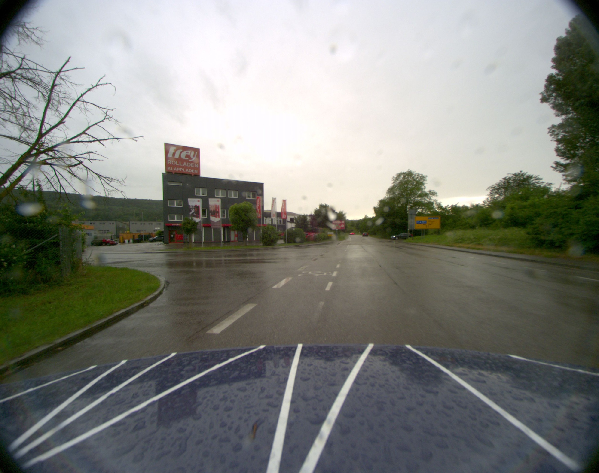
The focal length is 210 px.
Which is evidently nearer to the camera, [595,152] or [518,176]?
[595,152]

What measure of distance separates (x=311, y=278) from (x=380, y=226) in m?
51.3

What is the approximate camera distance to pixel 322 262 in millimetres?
12306

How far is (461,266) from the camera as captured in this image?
951cm

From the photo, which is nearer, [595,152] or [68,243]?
[68,243]

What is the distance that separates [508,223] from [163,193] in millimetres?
47982

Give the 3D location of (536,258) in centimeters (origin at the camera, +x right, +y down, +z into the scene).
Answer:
(1188, 101, 1062)

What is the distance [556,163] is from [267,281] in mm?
31786

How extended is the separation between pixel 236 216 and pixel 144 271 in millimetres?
16970

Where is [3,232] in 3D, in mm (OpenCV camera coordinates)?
(-10149, -208, 7190)

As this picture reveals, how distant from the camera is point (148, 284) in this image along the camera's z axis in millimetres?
7906

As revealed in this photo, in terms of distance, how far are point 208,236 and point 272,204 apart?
16.2 meters

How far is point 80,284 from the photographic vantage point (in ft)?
25.1

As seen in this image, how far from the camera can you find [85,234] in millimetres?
8744

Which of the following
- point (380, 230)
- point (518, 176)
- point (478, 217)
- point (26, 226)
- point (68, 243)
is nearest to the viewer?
point (26, 226)

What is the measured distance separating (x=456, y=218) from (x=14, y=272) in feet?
155

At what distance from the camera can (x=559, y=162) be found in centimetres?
2151

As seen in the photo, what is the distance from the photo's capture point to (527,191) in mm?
33399

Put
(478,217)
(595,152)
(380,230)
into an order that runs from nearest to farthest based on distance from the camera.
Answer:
(595,152), (478,217), (380,230)

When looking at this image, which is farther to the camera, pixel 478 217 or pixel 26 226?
pixel 478 217

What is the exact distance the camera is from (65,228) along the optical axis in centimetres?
792

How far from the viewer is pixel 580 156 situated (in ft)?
60.6

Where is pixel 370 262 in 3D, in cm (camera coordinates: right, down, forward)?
(382, 131, 1159)
